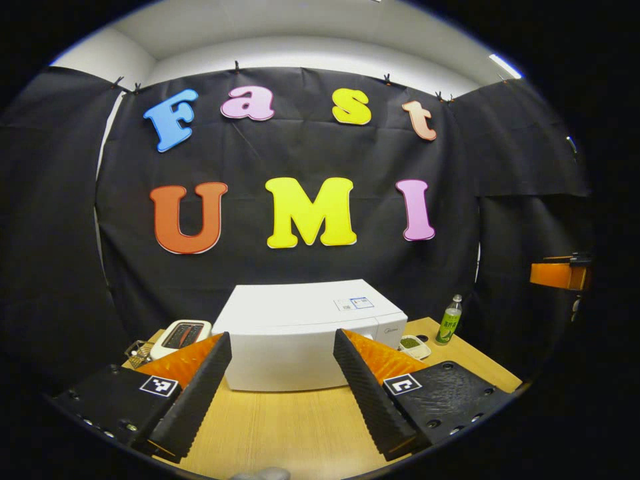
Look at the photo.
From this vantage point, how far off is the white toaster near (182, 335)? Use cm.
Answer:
38.1 centimeters
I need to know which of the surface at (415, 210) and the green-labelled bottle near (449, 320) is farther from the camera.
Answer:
The surface at (415, 210)
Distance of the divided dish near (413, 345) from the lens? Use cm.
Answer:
57.0 centimeters
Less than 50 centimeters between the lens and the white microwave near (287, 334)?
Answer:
Yes
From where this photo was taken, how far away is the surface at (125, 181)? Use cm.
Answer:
53.7 centimeters
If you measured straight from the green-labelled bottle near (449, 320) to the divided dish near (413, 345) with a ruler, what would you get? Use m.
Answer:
0.148 meters
